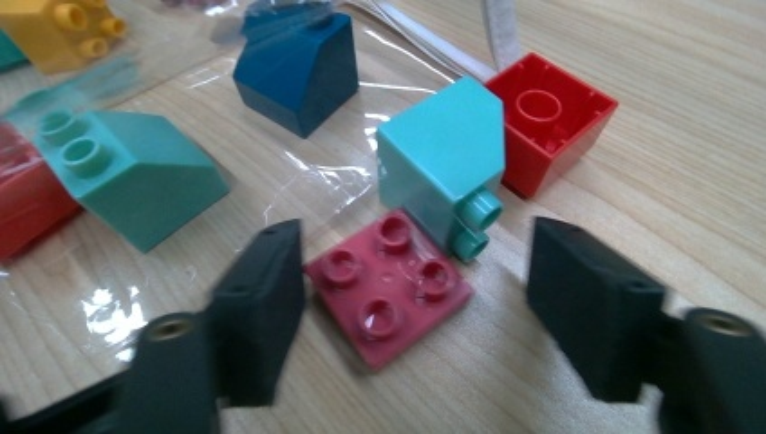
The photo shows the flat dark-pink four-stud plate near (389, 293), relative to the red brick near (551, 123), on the left.
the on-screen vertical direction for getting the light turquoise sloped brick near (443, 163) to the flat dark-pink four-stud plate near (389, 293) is down
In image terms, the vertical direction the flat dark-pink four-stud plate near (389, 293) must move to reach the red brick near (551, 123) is up.
